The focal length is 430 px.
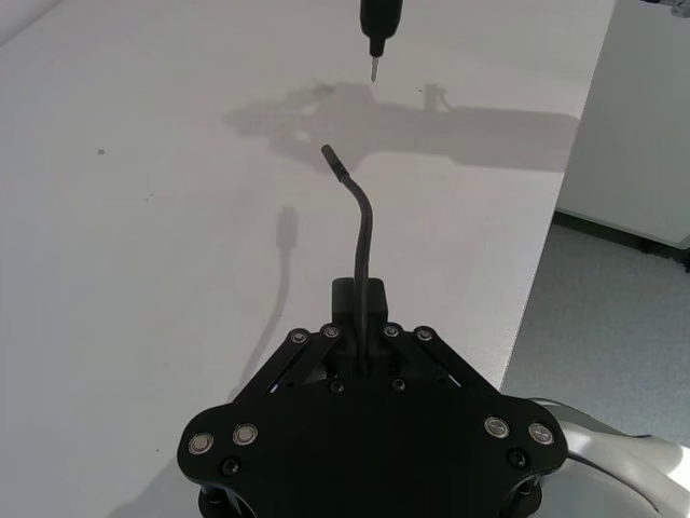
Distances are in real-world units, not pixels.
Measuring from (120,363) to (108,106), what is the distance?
0.27 m

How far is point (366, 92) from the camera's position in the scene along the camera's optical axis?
43.1 cm

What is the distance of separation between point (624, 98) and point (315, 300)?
99.9cm

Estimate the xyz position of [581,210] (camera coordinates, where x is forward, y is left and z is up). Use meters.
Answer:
(1.270, -0.716, 0.151)

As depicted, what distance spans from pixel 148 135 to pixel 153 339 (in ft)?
0.67

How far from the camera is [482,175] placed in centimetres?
37.8

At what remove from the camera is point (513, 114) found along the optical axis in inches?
16.47

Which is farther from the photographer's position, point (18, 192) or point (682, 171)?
point (682, 171)

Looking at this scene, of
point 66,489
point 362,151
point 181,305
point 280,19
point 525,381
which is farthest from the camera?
point 525,381

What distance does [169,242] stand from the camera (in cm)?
33.6

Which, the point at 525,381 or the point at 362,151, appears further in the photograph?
the point at 525,381

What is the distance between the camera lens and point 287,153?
1.262 ft

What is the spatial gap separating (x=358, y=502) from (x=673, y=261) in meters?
1.59

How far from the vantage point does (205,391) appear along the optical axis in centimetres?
27.7

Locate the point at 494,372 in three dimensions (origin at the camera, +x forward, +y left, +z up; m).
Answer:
(0.288, -0.102, -0.076)

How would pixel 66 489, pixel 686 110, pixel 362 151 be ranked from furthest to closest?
pixel 686 110 > pixel 362 151 > pixel 66 489

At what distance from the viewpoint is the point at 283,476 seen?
0.09 metres

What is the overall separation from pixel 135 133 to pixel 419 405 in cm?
38.9

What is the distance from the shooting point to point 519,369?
1.15m

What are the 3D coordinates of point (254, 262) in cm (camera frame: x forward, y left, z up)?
(32.7, 6.8, -0.1)

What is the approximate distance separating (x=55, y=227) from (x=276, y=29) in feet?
1.04

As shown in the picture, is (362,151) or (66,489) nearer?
(66,489)

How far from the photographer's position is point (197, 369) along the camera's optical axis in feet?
0.93
